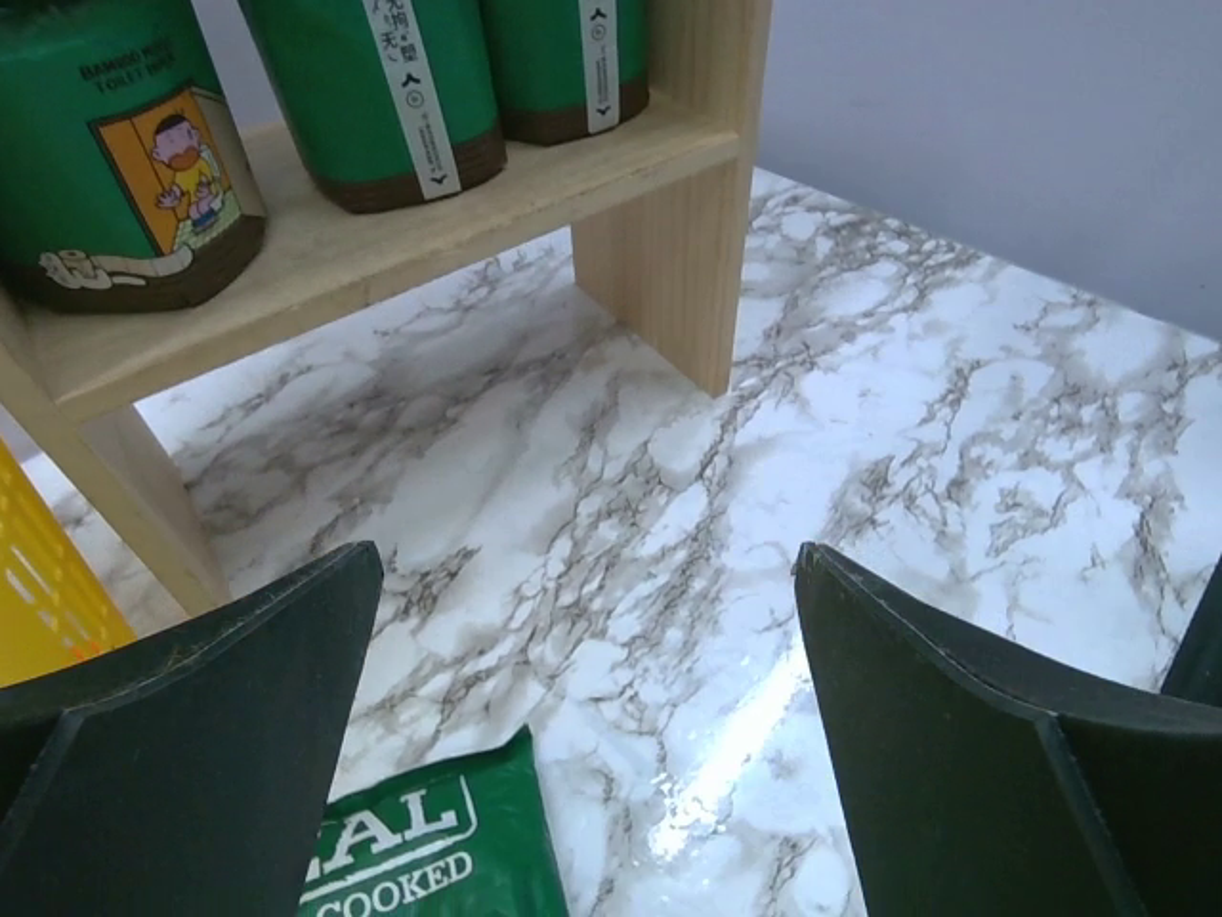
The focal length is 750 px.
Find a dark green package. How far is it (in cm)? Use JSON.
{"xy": [447, 839], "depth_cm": 34.4}
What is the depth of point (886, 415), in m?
0.580
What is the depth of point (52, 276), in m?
0.316
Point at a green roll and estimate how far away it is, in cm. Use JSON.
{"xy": [384, 81], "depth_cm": 33.6}
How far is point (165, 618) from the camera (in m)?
0.476
